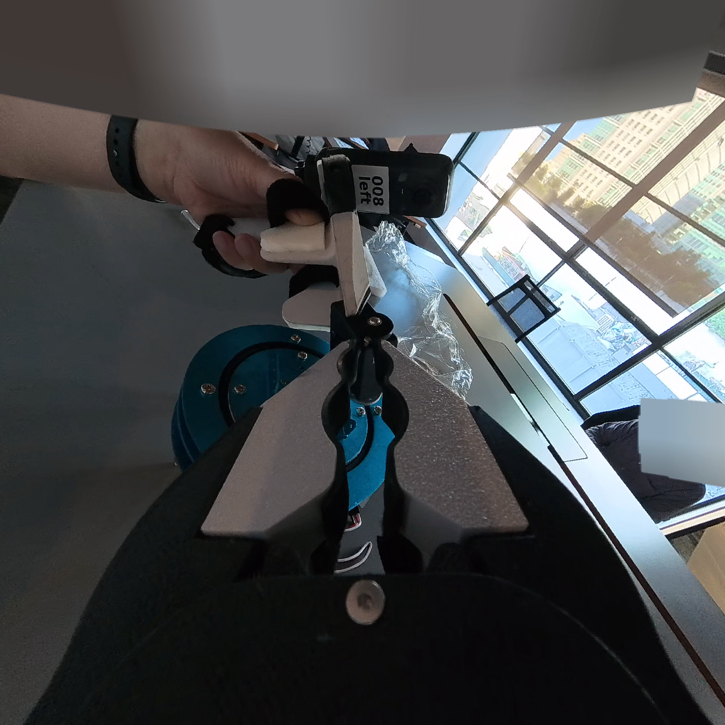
| pixel x=445, y=304 depth | 0.636 m |
| measured distance pixel x=147, y=544 to pixel x=53, y=261 | 0.285 m |
| pixel x=433, y=158 distance from viewpoint | 0.250 m |
| farther target (pixel x=168, y=491, pixel x=626, y=513) | pixel x=626, y=513 |
| nearer the camera, pixel x=147, y=544 or pixel x=53, y=261 | pixel x=147, y=544 |
| pixel x=21, y=577 distance from lens | 0.140 m |
| 3D distance between pixel x=21, y=577 and pixel x=445, y=304 | 0.616 m |
| estimated 3D distance, pixel x=626, y=513 to pixel x=168, y=491 | 0.615 m |
